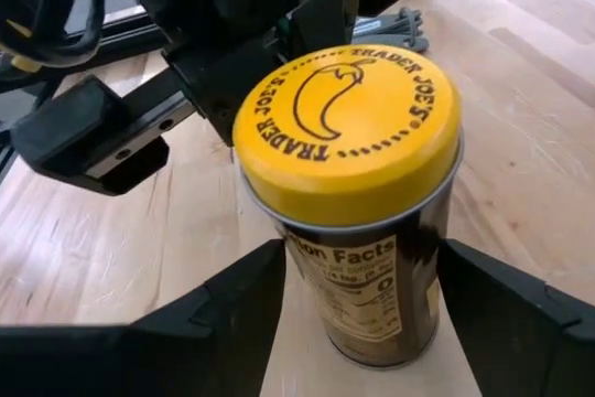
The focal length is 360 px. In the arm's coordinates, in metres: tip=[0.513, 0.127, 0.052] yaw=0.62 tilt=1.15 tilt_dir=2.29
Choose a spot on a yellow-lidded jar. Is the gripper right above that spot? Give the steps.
Yellow-lidded jar: at (348, 120)
Spot straight below the gripper: (366, 260)
Error right in the image ≈ 0.004 m
Error up in the image ≈ -0.003 m
Image right, in the arm's axes = (cos(yaw), sin(yaw)) = (cos(0.62), sin(0.62)) = (0.814, 0.581)
Image up, in the arm's axes = (-sin(yaw), cos(yaw)) = (-0.581, 0.814)
Move = error right × image right + error up × image up = 0.004 × (0.814, 0.581) + (-0.003) × (-0.581, 0.814) = (0.005, 0.000) m
Target = tip + move = (0.513, 0.127) + (0.005, 0.000) = (0.518, 0.127) m
Length of the move = √(0.005² + 0.000²) = 0.005 m
Lined up (within 0.02 m)? 0.005 < 0.02, so yes
